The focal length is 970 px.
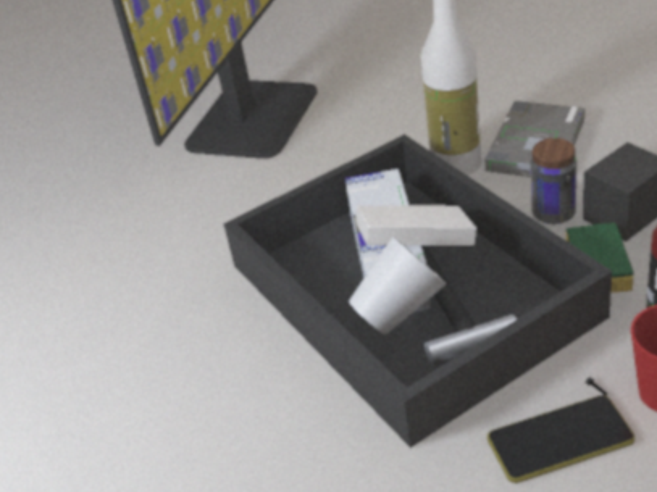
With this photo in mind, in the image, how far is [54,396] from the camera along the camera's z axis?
47.03 inches

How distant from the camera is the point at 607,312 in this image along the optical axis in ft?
3.78

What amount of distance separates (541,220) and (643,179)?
147 millimetres

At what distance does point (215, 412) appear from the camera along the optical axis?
1.14m

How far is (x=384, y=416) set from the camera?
3.553 ft

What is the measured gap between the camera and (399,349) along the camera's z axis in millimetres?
1168

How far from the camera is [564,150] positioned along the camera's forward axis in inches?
49.25

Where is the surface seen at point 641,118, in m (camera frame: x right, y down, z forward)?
(0.480, -0.195, 1.470)

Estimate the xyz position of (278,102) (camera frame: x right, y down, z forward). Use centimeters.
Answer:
(-8.4, -24.3, 163.5)

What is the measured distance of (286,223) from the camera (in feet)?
4.37

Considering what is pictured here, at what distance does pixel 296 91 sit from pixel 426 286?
2.164ft

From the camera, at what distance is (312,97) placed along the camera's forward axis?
1.64m

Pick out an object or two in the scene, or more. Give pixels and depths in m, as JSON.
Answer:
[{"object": "box", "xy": [415, 225], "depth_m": 1.179}]
